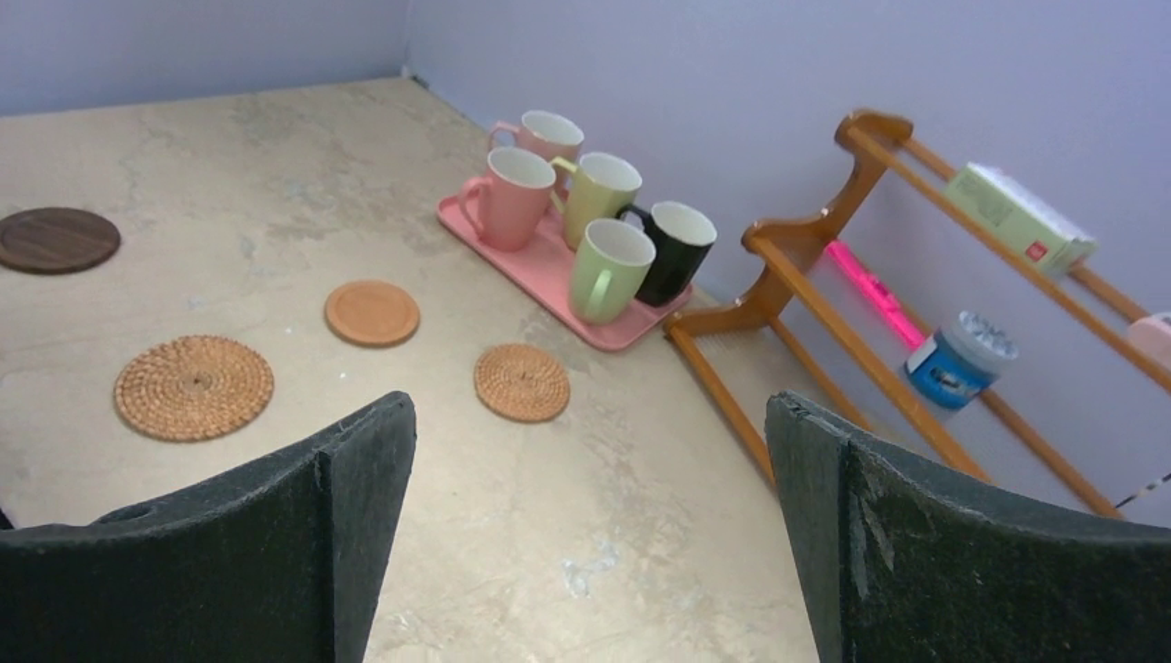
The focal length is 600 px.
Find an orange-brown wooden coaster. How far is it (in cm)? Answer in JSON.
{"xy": [372, 310], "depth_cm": 59.9}
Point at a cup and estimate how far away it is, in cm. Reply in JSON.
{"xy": [616, 254], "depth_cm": 67.6}
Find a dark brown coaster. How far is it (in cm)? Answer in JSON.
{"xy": [58, 241], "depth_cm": 53.2}
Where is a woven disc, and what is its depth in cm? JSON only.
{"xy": [192, 387], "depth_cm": 47.8}
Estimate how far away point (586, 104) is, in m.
0.867
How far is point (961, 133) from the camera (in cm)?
61.9
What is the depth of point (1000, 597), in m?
0.064
